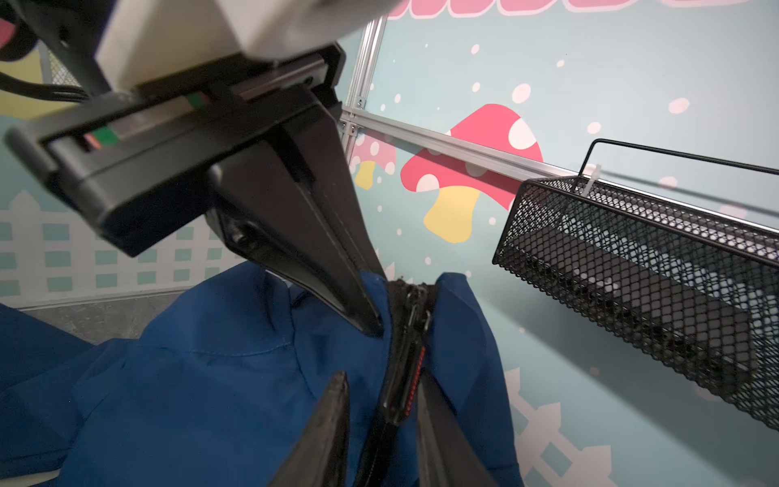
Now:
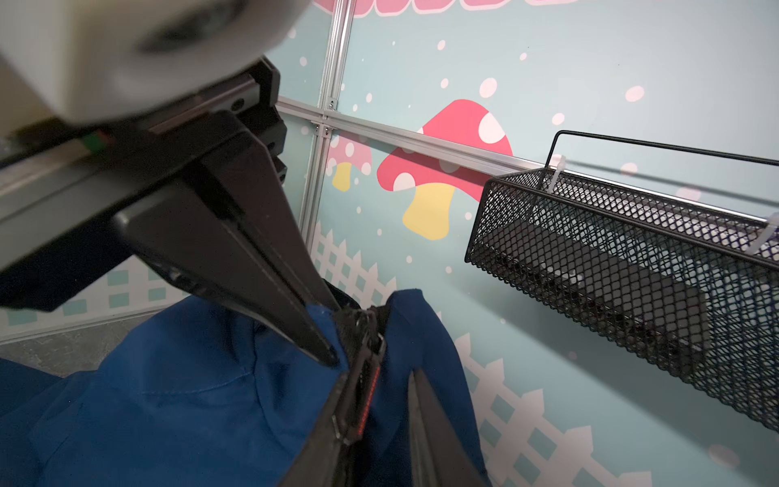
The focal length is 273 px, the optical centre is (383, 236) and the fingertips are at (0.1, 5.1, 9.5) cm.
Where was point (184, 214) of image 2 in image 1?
[267, 172]
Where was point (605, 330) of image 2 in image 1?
[640, 342]
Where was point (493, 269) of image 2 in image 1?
[522, 273]
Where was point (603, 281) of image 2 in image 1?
[642, 291]
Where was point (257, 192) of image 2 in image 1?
[327, 160]
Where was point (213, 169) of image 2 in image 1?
[292, 134]
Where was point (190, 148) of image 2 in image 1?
[274, 114]
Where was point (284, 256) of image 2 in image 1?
[345, 223]
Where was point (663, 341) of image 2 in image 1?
[704, 357]
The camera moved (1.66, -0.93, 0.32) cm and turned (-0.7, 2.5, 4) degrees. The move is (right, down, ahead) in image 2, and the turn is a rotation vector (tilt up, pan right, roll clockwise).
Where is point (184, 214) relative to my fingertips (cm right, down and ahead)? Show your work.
Match in image 1: (267, 172)
Lens distortion: small
With the camera's turn undone = (267, 172) rotated by (0.7, -2.5, -4) degrees = (248, 176)
Disparity in x = 248 - 184 = 64 px
Pixels from centre = 248 - 383 = -135 px
Depth = (focal length * move right - pixels from centre * move ahead) / disparity = (273 * 1.66 - (-135) * 0.32) / 64 = (453.18 - (-43.2)) / 64 = 496.38 / 64 = 7.8 cm
Right of the camera = (x - centre x) * depth / focal length = (184 - 383) * 7.8 / 273 = -5.7 cm
Down from the camera = (y - centre y) * depth / focal length = (214 - 236) * 7.8 / 273 = -0.6 cm
Offset = (right, down, depth) - fingertips = (-5.7, -0.6, 7.8) - (0.1, 5.1, 9.5) = (-5.8, -5.7, -1.7) cm
Between the fingers? no
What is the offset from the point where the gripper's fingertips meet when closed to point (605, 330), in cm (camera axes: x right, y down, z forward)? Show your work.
Match in image 1: (640, 342)
Lens distortion: small
With the camera's turn undone = (640, 342) rotated by (0.7, -2.5, -4) degrees = (624, 317)
Disparity in x = 624 - 605 = 19 px
Pixels from centre = 624 - 383 = 241 px
Depth = (focal length * move right - pixels from centre * move ahead) / disparity = (273 * 1.66 - 241 * 0.32) / 19 = (453.18 - 77.12) / 19 = 376.06 / 19 = 19.8 cm
Right of the camera ≈ 16.2 cm
Down from the camera ≈ 6.4 cm
Offset = (right, down, depth) - fingertips = (16.2, 6.4, 19.8) - (0.1, 5.1, 9.5) = (16.1, 1.3, 10.3) cm
Between the fingers? no
